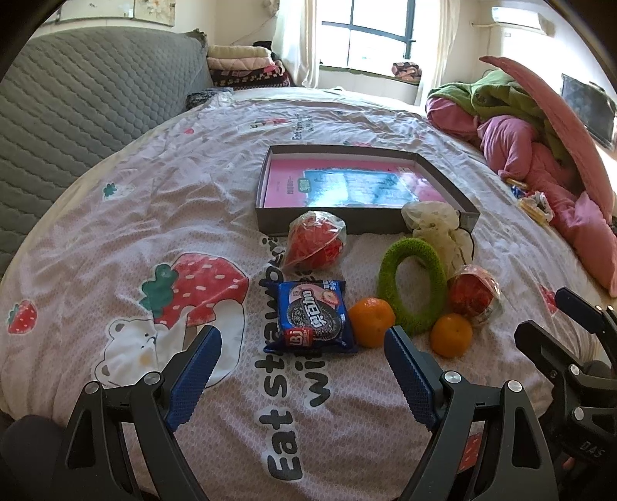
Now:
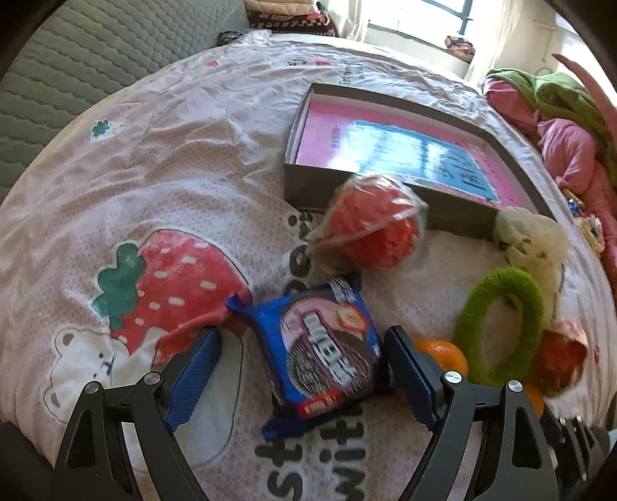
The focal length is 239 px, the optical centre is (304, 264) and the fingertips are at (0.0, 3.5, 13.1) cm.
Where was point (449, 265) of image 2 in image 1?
[369, 252]
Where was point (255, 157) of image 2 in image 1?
[236, 208]
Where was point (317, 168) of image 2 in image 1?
[279, 208]
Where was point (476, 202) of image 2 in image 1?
[394, 208]
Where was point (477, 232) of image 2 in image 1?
[398, 229]
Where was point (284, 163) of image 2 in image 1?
[256, 208]
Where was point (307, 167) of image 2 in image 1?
[271, 208]
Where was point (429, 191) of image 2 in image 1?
[357, 209]
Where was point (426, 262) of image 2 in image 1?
[352, 252]
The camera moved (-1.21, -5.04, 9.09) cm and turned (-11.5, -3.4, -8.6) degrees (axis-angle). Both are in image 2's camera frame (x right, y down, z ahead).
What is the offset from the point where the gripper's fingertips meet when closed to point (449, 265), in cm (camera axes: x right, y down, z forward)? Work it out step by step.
Match in image 1: (369, 252)
Lens distortion: too large to triangulate
Estimated depth ≈ 14.3 cm
Right of the camera ≈ 9.9 cm
Down from the camera ≈ 0.1 cm
From the fingertips = (right, down, depth) - fingertips = (9.9, 0.1, 14.3) - (0.0, 3.5, 13.1) = (9.9, -3.4, 1.2) cm
If I closed now, would that point be between the fingertips? no
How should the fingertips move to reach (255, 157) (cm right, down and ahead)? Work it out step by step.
Match in image 1: (236, 208)
Lens distortion: too large to triangulate
Estimated depth ≈ 19.5 cm
Right of the camera ≈ -4.5 cm
Down from the camera ≈ -9.6 cm
From the fingertips = (right, down, depth) - fingertips = (-4.5, -9.6, 19.5) - (0.0, 3.5, 13.1) = (-4.5, -13.1, 6.4) cm
If I closed now, would that point be between the fingertips? no
